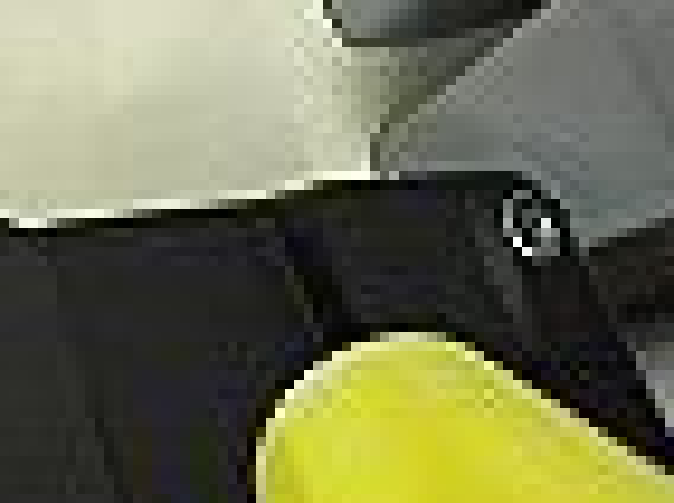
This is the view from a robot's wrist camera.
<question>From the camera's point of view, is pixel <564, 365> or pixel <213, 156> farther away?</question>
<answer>Pixel <213, 156>.</answer>
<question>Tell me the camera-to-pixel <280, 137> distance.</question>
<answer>971 millimetres.</answer>
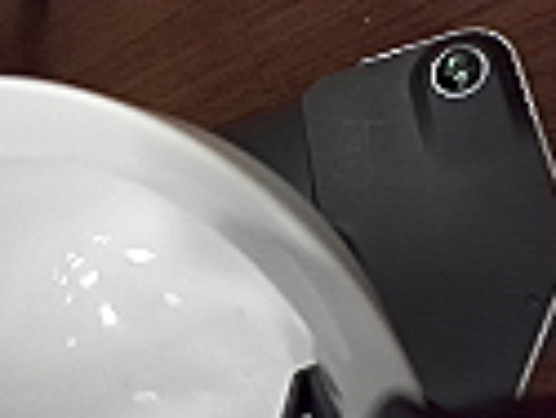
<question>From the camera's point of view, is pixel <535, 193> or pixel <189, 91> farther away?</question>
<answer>Pixel <189, 91>.</answer>
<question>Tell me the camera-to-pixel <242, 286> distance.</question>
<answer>148 millimetres.</answer>
